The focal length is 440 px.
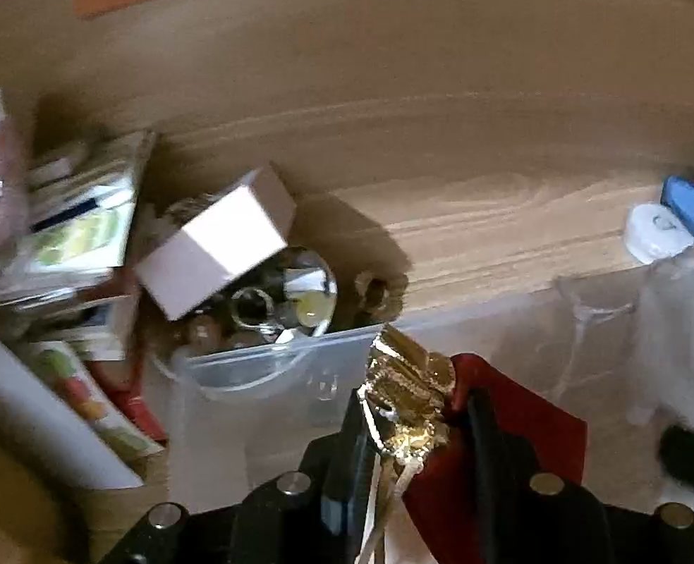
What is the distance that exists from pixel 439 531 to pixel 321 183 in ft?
0.690

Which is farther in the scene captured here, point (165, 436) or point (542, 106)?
point (542, 106)

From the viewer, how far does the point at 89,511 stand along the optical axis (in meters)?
0.200

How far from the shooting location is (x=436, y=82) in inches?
8.86

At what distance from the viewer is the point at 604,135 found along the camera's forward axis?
0.259 metres

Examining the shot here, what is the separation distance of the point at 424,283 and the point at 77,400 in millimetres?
238

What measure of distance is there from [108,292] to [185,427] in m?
0.062

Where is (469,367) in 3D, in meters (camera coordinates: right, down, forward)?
(0.033, 0.023, 0.112)

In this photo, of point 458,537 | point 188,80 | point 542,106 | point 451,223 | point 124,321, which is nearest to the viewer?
point 458,537

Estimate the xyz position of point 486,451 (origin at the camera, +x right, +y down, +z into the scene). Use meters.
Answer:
(0.028, 0.035, 0.082)

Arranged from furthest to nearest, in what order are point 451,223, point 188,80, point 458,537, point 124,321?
point 451,223
point 188,80
point 124,321
point 458,537

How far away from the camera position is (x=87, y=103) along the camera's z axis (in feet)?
0.636

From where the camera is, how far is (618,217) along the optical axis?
12.20 inches

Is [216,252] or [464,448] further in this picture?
[216,252]

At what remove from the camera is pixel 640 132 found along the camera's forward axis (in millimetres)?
259

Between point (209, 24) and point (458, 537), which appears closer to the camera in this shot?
point (458, 537)

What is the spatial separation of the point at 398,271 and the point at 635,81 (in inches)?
8.76

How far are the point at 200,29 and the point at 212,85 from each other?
3.2 cm

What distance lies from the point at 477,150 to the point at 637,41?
0.141 meters

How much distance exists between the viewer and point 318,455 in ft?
0.297

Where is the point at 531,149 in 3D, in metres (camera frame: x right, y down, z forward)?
(0.120, -0.090, 0.262)

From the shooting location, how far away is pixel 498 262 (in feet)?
1.042

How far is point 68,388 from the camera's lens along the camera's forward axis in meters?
0.164
